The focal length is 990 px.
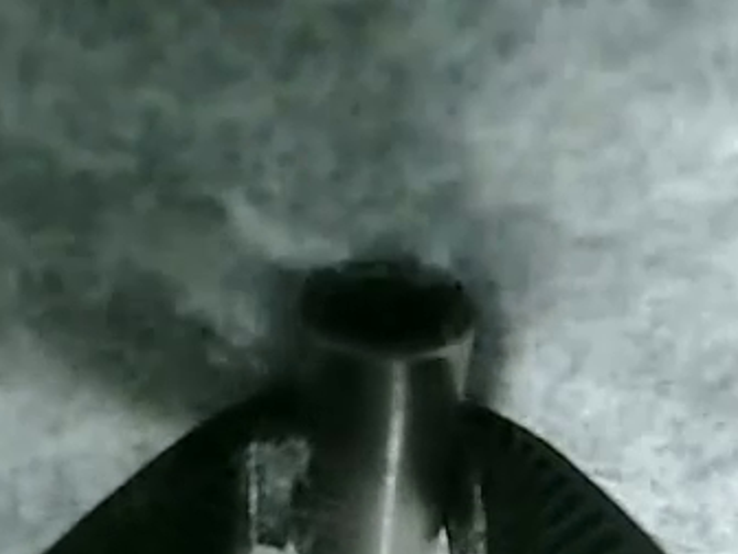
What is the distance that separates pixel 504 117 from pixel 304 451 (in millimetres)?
42

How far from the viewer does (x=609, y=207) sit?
10.4 cm

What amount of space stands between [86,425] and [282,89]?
0.168 ft

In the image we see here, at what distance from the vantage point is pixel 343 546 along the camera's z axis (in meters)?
0.113

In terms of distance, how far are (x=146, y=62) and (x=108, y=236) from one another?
0.021 meters

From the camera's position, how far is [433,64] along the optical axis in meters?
0.097

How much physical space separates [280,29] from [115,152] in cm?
2.2

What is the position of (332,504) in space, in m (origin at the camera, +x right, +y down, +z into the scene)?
(-0.004, 0.025, 0.111)

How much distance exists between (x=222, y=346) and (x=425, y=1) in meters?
0.047

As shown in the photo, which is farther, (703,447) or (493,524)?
(703,447)

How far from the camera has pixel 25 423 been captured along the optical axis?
4.89 inches

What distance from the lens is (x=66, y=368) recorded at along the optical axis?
4.69 inches

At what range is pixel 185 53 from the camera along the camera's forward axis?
0.097 meters

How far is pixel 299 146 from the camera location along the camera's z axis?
4.03 inches

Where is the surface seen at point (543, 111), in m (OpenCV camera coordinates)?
(0.018, -0.017, 0.099)

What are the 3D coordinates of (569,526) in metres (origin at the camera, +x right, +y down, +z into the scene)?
(0.020, 0.024, 0.098)

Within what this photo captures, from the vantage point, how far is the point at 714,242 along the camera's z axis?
0.106 metres

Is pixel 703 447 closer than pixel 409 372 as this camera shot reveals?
No

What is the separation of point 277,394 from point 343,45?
0.044 m

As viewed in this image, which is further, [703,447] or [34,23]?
[703,447]

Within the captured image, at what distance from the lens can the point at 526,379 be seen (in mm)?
117
